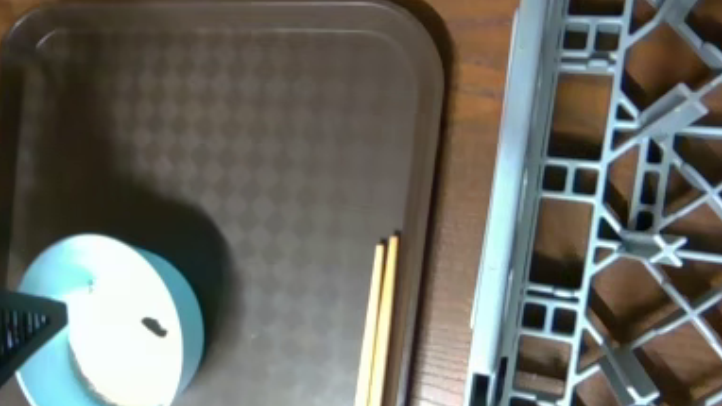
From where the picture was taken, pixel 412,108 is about 334 millimeters away.
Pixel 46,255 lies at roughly 357 millimeters from the camera.
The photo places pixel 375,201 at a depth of 337 millimeters.
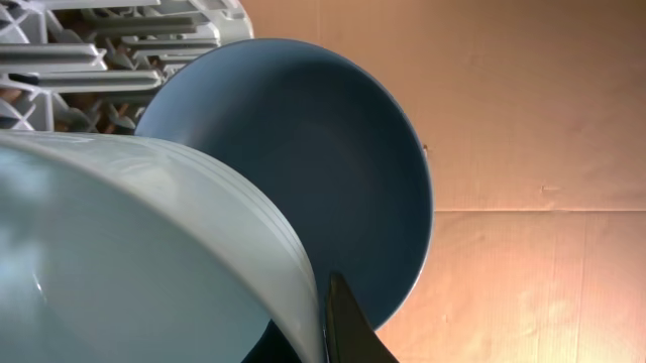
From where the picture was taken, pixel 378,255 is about 205 millimeters away.
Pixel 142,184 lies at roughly 66 millimeters from the camera.
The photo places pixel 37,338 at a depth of 111 millimeters.
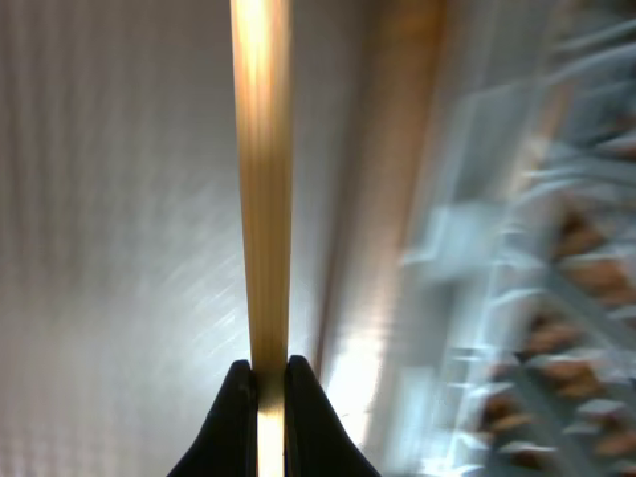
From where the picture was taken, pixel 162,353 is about 253 millimeters away.
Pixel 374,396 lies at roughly 252 millimeters from the camera.
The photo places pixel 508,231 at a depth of 220 millimeters.
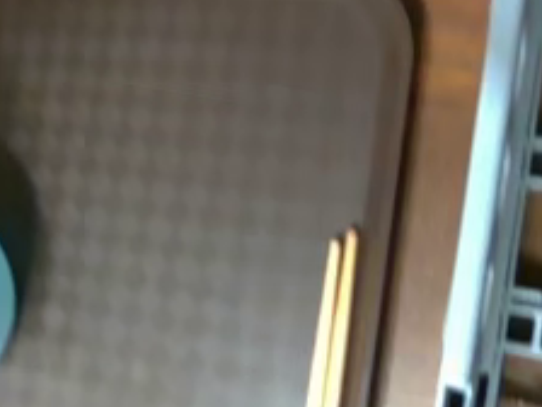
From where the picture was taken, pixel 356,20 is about 360 millimeters away.
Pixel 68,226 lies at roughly 401 millimeters from the camera.
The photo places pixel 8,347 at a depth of 409 millimeters.
